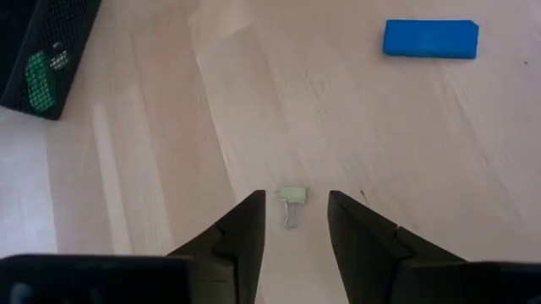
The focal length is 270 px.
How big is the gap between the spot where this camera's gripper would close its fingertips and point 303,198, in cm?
5.2

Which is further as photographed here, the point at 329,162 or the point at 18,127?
the point at 18,127

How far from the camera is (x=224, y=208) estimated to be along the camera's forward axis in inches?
6.76

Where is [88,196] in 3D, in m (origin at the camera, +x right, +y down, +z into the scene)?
(-0.135, 0.030, 0.198)

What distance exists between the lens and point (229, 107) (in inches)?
7.20

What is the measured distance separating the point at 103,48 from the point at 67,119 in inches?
2.52

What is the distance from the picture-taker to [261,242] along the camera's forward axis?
8.9cm

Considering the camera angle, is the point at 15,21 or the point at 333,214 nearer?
the point at 333,214

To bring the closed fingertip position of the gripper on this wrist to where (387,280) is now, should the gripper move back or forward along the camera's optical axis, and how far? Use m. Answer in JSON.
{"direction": "back", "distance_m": 0.048}

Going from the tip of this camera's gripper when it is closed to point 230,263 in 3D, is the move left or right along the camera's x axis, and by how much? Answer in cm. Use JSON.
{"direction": "left", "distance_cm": 1.8}

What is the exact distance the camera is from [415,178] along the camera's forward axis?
148 millimetres

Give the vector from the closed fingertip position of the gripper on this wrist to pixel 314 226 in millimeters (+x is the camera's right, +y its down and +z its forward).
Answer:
(13, 22, 47)

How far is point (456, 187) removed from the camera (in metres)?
0.143

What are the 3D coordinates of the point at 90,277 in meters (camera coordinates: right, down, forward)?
(-0.024, 0.016, 0.035)

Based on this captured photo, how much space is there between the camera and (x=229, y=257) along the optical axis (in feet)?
0.186

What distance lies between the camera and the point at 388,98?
0.159 metres

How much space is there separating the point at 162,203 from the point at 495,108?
20.5 cm

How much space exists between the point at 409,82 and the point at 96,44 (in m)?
0.238

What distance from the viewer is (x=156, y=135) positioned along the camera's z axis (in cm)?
19.3

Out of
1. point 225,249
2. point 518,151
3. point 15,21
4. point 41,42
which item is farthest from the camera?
point 15,21

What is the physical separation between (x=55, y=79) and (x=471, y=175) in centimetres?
29.0

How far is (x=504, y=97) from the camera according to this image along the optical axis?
14.5 centimetres

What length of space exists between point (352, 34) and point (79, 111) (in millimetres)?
211

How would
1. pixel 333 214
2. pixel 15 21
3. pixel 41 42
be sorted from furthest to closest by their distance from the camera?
1. pixel 15 21
2. pixel 41 42
3. pixel 333 214

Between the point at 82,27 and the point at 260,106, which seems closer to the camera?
the point at 260,106

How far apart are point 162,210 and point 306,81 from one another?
0.415ft

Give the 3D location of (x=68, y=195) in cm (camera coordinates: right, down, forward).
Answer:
(-15.3, 3.1, 20.3)
